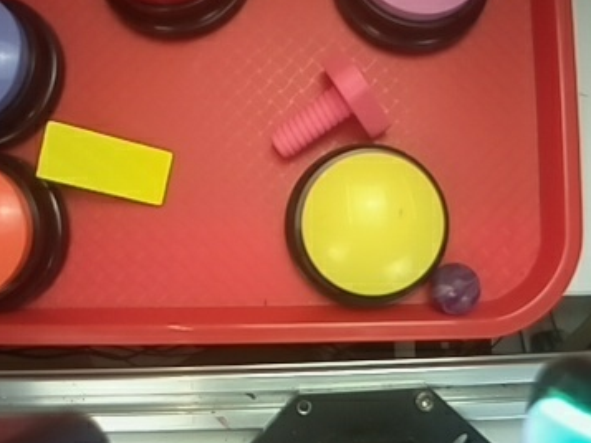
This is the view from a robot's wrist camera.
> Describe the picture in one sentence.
A red tray holds several round dome-topped buttons in different colours, a pink toy bolt, a yellow rectangular block and a small purple ball, with a metal rail below it.
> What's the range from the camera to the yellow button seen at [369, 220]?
Measured from the camera, the yellow button seen at [369, 220] is 10.4 inches away.
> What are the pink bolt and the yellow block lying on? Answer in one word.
Tray
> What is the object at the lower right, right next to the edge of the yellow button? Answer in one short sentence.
It is a small, see-through purple ball.
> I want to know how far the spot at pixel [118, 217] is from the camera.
The spot at pixel [118, 217] is at a depth of 11.7 inches.
